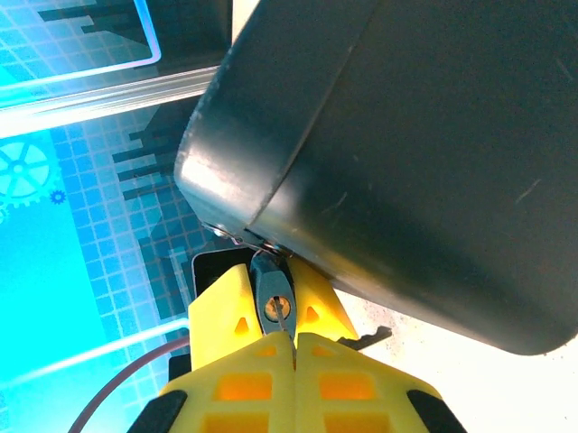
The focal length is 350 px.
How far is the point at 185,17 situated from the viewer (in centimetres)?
62.8

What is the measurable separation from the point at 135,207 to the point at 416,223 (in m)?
0.759

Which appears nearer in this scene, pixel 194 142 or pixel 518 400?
pixel 194 142

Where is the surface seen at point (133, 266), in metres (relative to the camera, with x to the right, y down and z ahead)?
(-0.323, 0.096, 0.724)

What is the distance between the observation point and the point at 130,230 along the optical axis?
735 mm

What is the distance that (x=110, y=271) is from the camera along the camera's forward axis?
715mm

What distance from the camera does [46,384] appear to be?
660 millimetres

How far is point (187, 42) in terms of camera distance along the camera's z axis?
0.693 meters

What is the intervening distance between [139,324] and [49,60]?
517 millimetres

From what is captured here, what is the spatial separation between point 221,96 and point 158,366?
0.757 metres

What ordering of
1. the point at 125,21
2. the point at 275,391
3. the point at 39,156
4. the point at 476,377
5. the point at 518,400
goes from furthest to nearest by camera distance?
the point at 39,156 > the point at 125,21 > the point at 476,377 > the point at 518,400 > the point at 275,391

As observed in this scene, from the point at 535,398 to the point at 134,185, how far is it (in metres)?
0.749

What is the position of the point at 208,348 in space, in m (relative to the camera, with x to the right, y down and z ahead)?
(-0.026, 0.041, 0.111)

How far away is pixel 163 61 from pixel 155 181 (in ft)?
0.815

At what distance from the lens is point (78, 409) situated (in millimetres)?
664

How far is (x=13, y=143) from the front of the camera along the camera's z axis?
72.0 centimetres

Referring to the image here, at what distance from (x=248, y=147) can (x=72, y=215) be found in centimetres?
78.8

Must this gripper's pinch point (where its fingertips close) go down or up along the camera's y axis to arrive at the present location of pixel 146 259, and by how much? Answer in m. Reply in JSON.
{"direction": "down", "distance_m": 0.047}

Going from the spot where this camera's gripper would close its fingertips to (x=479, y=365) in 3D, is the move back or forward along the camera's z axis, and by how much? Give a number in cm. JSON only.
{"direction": "forward", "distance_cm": 13.5}

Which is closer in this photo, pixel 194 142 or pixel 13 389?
pixel 194 142

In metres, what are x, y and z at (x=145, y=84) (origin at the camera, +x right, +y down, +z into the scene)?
(-0.312, -0.294, 0.759)

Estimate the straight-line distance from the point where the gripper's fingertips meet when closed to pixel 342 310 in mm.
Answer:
42

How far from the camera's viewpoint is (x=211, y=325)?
0.379ft

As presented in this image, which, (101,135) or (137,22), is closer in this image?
(137,22)

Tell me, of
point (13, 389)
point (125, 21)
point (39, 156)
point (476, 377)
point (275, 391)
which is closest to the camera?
point (275, 391)

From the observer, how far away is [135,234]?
735mm

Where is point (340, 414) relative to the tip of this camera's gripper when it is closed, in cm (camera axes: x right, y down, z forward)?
(0.7, -0.2, -3.5)
